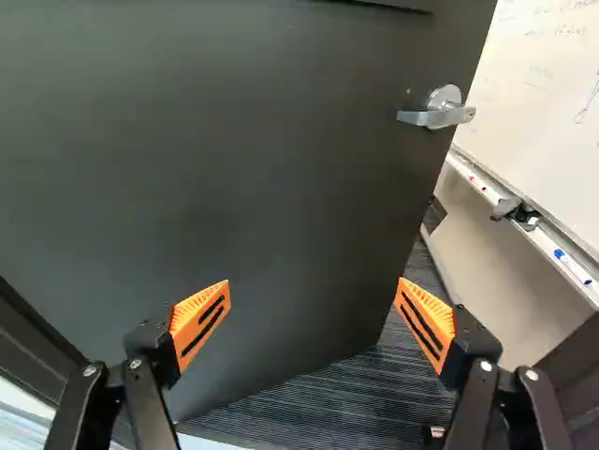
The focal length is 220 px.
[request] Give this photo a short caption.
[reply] Robot gripper facing an open dark door
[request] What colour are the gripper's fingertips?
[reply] The gripper's fingertips are orange.
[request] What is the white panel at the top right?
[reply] A whiteboard
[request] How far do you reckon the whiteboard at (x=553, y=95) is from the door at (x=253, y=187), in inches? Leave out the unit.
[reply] 38.2
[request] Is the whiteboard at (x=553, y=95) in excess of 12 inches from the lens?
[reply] Yes.
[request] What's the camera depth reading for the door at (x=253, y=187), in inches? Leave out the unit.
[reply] 16.4
